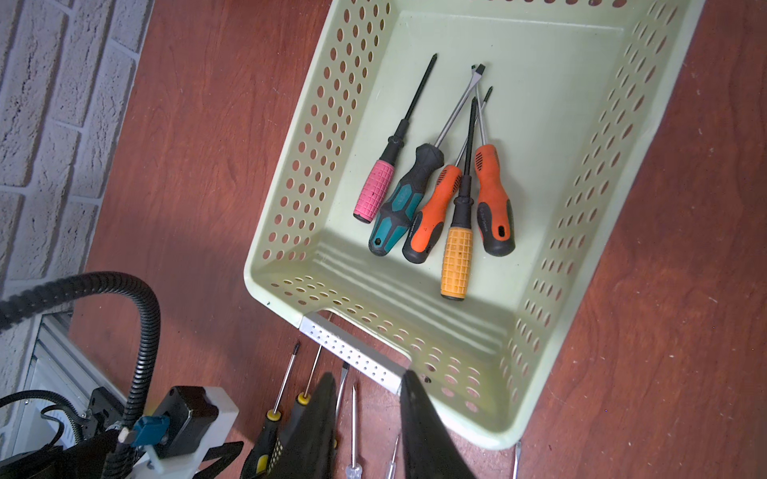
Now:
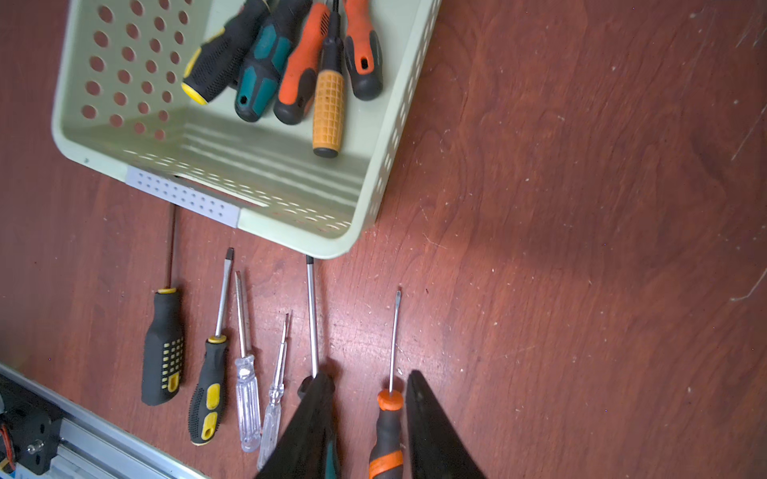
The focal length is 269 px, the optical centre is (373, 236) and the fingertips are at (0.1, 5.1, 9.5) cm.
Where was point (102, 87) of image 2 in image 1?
[277, 234]
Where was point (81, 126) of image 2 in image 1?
[260, 266]
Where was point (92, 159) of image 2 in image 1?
[273, 303]
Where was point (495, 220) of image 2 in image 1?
[632, 390]
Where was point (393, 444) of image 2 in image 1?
out of view
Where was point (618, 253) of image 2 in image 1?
out of view
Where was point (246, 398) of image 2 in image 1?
out of view
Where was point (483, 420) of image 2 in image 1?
out of view
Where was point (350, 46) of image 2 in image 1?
[487, 213]
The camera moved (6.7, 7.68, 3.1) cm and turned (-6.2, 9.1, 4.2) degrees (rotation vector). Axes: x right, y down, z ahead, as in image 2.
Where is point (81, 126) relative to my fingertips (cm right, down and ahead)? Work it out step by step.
Same point in image 1: (260, 266)
Lens distortion: small
Without the rotation = (260, 266) rotated by (6.2, -9.1, -4.2) degrees = (209, 248)
Disparity in x = 209 - 81 = 128 px
Pixels from centre = 209 - 373 = -164 px
Depth = (focal length * move right - pixels from centre * move ahead) / disparity = (269 * 6.7 - (-164) * 3.1) / 128 = (1802.3 - (-508.4)) / 128 = 2310.7 / 128 = 18.1 cm
Right of the camera ≈ -19.7 cm
Down from the camera ≈ -6.9 cm
Offset = (right, down, depth) - fingertips = (-19.7, -6.9, 18.1) - (0.1, 5.1, 9.5) = (-19.8, -12.0, 8.6) cm
Is that point where the fingertips would close? no
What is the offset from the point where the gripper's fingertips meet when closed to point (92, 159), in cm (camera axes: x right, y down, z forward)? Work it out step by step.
Same point in image 1: (273, 303)
Lens distortion: small
Without the rotation = (273, 303) rotated by (6.2, -9.1, -4.2) degrees = (228, 286)
Disparity in x = 228 - 92 = 136 px
Pixels from centre = 228 - 373 = -145 px
Depth = (focal length * move right - pixels from centre * move ahead) / disparity = (269 * 6.7 - (-145) * 3.1) / 136 = (1802.3 - (-449.5)) / 136 = 2251.8 / 136 = 16.6 cm
Right of the camera ≈ -17.3 cm
Down from the camera ≈ -4.4 cm
Offset = (right, down, depth) - fingertips = (-17.3, -4.4, 16.6) - (0.1, 5.1, 9.5) = (-17.4, -9.5, 7.1) cm
Is that point where the fingertips would close? no
